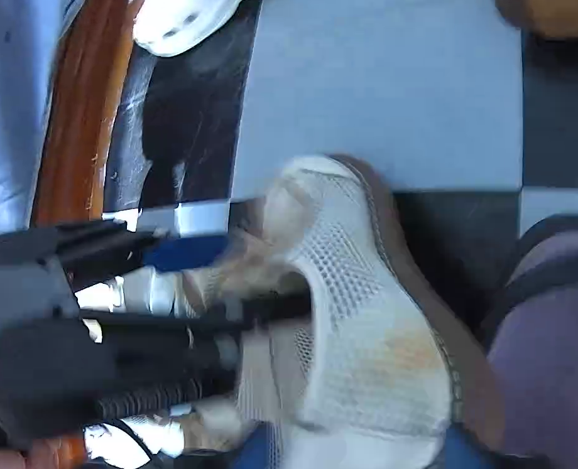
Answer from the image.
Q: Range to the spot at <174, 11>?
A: 48.1cm
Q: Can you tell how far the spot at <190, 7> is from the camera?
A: 47.1cm
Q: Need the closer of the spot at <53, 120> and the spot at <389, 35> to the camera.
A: the spot at <389, 35>
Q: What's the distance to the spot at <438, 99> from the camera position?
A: 33.3cm
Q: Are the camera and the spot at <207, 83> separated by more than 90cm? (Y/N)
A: N
